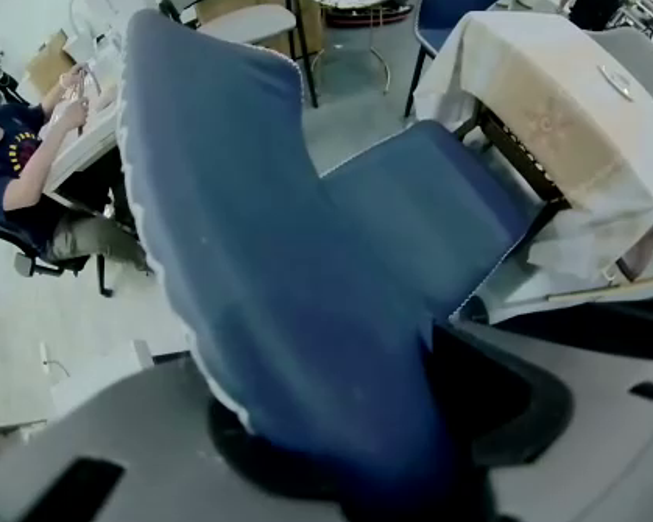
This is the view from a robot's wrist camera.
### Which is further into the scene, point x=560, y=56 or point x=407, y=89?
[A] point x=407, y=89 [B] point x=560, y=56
A

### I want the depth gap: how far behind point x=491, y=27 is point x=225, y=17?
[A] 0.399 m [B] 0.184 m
A

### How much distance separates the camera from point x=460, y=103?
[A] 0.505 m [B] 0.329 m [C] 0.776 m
A

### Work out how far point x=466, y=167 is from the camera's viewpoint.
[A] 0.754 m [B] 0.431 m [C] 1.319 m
B

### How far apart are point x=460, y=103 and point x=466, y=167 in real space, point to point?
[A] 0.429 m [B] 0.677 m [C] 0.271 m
C

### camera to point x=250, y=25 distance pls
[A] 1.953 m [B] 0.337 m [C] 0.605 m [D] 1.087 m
C

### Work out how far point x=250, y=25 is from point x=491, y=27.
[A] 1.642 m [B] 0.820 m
B

